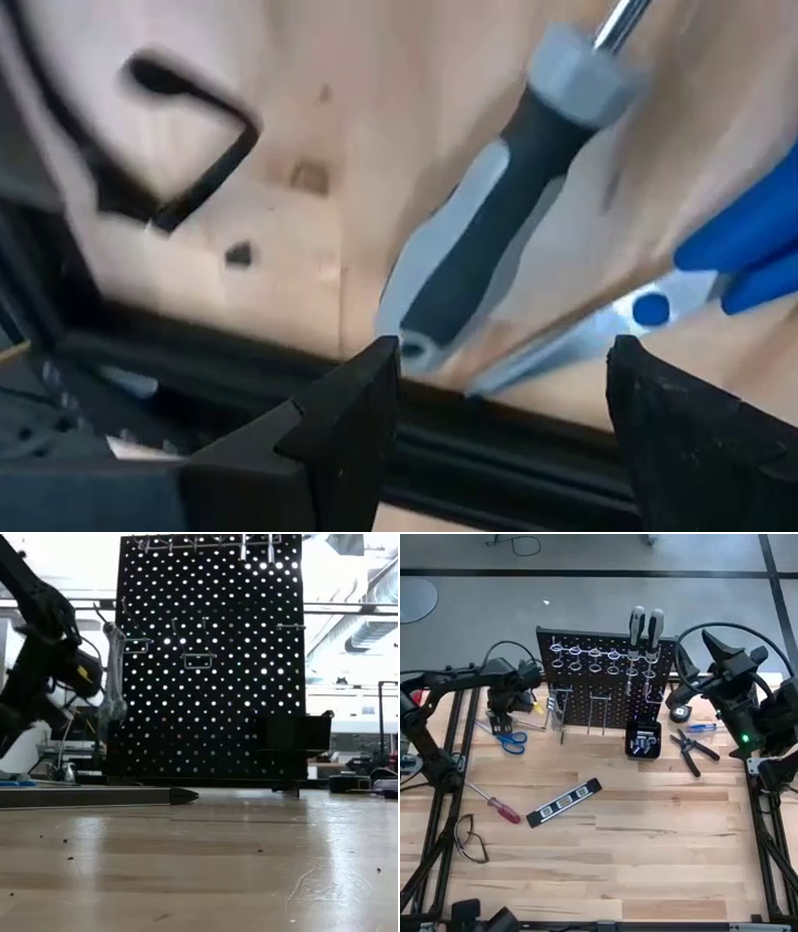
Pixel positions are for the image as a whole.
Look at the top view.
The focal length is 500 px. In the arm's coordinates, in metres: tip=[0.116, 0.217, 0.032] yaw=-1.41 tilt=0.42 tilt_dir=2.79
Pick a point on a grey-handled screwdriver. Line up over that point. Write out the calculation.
Grey-handled screwdriver: at (490, 226)
Where the gripper would land: (527, 260)
Gap right in the picture ≈ -0.007 m
Gap up in the picture ≈ 0.023 m
Picture right, in the arm's axes = (cos(yaw), sin(yaw)) = (cos(-1.41), sin(-1.41)) = (0.160, -0.987)
Picture up, in the arm's axes = (-sin(yaw), cos(yaw)) = (0.987, 0.160)
Move = gap right * picture right + gap up * picture up = -0.007 * (0.160, -0.987) + 0.023 * (0.987, 0.160) = (0.022, 0.011) m
Goal = tip + move = (0.116, 0.217) + (0.022, 0.011) = (0.138, 0.228) m
Distance to move = sqrt(0.022^2 + 0.011^2) = 0.025 m
Already lined up (within 0.02 m)? 0.025 >= 0.02, so no
